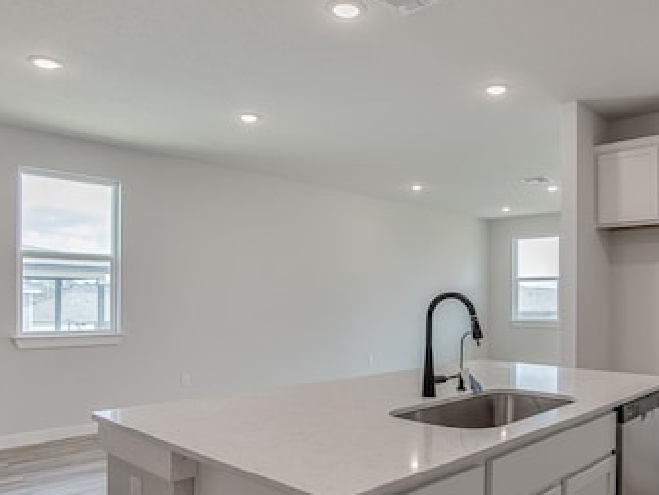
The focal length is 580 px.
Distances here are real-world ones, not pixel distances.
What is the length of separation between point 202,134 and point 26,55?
5.50 ft

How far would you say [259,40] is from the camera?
3.31 m

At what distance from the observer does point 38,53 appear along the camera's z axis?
363cm

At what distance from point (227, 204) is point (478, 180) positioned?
286 centimetres

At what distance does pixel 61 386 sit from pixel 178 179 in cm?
222

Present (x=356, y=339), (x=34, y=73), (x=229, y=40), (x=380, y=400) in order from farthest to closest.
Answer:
(x=356, y=339) > (x=34, y=73) > (x=229, y=40) > (x=380, y=400)

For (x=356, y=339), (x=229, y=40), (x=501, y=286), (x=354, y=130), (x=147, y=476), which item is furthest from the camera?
(x=501, y=286)

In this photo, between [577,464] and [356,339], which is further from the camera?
[356,339]

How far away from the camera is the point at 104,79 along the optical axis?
3982 mm

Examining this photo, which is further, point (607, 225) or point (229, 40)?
point (607, 225)

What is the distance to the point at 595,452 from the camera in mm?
1904

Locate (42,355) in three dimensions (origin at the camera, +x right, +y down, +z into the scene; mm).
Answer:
(-2386, 932, 5127)

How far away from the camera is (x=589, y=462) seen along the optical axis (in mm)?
1867

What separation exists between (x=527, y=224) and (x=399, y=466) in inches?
339

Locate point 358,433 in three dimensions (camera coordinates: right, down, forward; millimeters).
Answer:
(86, 519, 1562)

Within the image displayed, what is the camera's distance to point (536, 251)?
29.9 feet

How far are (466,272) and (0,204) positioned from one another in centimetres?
650

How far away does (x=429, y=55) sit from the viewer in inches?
133

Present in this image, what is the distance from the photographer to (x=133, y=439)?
1.67 m

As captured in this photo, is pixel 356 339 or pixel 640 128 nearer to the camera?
pixel 640 128

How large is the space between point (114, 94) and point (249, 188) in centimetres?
242

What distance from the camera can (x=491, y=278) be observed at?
9.61 m

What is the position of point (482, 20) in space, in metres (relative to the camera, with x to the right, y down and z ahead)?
(0.78, -1.13, 2.93)
